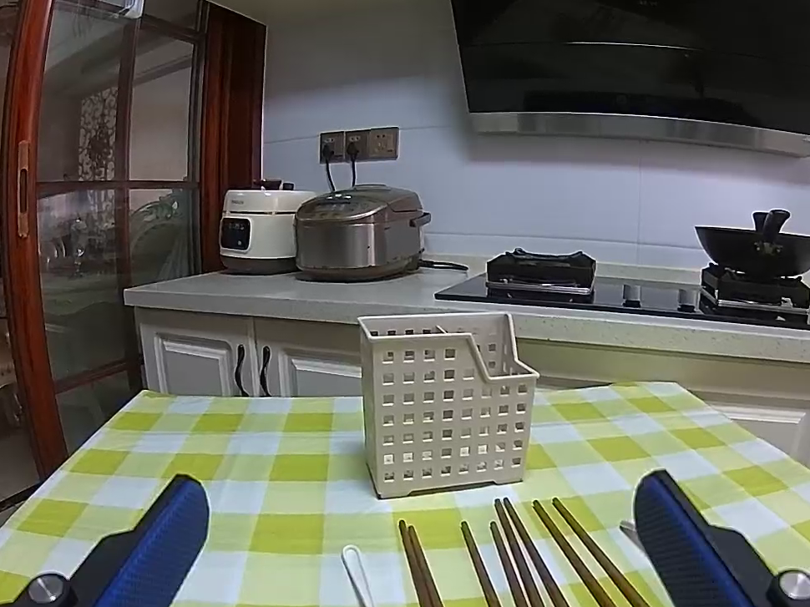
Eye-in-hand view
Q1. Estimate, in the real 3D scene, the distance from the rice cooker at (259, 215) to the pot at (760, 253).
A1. ~114.5 cm

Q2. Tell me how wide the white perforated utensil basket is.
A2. ~14.9 cm

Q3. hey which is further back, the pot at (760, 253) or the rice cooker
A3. the rice cooker

